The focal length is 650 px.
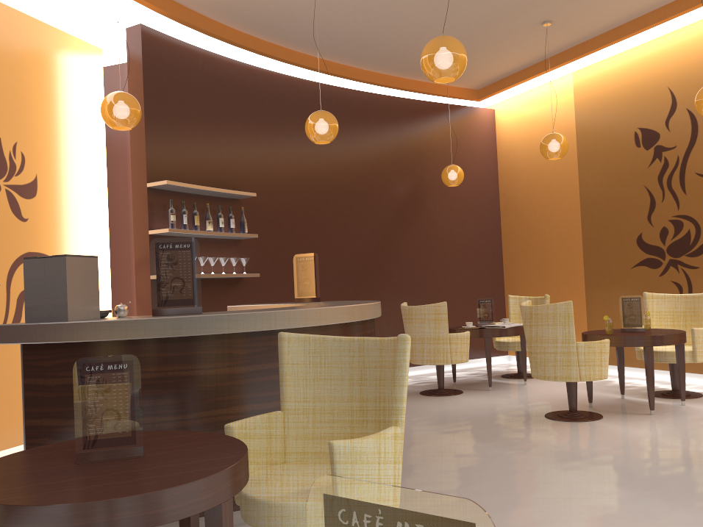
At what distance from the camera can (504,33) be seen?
7416 millimetres

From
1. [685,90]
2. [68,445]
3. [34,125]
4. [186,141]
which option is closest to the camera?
[68,445]

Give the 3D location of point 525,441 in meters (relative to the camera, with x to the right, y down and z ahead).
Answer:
(1.30, 1.33, 4.86)

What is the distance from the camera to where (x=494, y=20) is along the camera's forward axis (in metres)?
7.05

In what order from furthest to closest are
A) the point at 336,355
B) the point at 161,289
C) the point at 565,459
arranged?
the point at 565,459 → the point at 161,289 → the point at 336,355

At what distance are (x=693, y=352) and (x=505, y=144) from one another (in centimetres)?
446

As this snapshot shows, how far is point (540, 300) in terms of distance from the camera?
27.3 feet

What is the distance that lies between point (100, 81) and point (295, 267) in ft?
10.0

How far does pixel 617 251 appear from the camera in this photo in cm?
798

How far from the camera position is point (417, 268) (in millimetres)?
8985

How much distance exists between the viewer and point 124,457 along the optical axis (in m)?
2.12

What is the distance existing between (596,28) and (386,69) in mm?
2527

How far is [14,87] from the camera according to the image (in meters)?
5.67

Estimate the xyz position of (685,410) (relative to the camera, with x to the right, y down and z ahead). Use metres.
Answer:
(2.91, 1.28, 5.71)

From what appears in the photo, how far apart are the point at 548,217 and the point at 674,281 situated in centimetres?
206

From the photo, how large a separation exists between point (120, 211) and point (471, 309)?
197 inches

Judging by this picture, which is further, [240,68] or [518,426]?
[240,68]

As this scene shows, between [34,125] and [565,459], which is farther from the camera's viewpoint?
[34,125]

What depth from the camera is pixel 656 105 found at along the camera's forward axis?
7479 millimetres

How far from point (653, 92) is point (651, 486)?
5.29m

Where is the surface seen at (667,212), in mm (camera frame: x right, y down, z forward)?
(3551, -578, 7381)

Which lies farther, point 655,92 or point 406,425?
point 655,92

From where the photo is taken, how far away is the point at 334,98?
27.4 ft
